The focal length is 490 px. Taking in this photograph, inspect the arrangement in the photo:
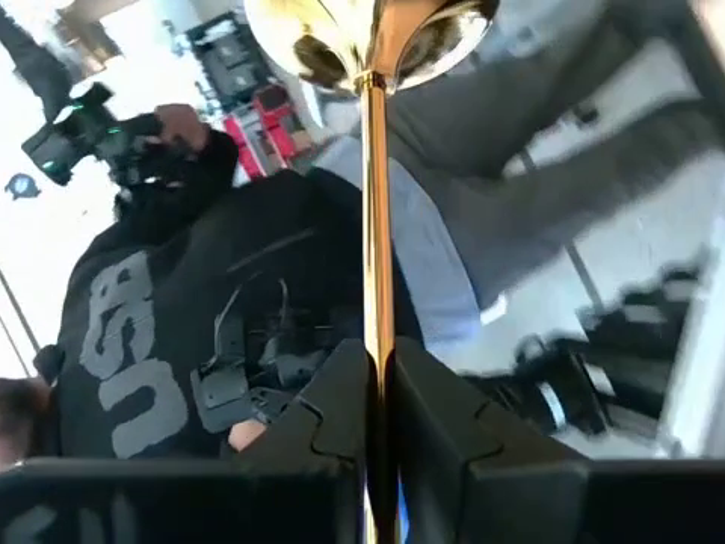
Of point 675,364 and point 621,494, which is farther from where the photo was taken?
point 675,364

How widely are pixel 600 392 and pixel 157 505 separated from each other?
1.534ft

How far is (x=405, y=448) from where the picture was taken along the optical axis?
0.083 meters

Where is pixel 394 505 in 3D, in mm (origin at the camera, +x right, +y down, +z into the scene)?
(6, 42, 88)

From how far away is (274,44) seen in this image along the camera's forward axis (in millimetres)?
125

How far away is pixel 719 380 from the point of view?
0.225 metres

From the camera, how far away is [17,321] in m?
2.274

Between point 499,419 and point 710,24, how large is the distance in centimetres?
24.0

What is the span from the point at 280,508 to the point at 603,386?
1.490 ft

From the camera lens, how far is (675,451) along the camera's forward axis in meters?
0.231

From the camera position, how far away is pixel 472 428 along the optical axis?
0.066m

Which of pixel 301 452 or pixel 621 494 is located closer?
pixel 621 494

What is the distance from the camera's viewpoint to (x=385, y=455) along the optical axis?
0.296ft

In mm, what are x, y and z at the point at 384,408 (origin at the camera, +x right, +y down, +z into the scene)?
(4, 26, 94)

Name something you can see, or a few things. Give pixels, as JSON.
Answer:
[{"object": "person", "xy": [188, 348]}]

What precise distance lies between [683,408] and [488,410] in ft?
0.696

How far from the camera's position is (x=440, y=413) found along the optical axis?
7.0cm

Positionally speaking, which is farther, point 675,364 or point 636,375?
point 636,375
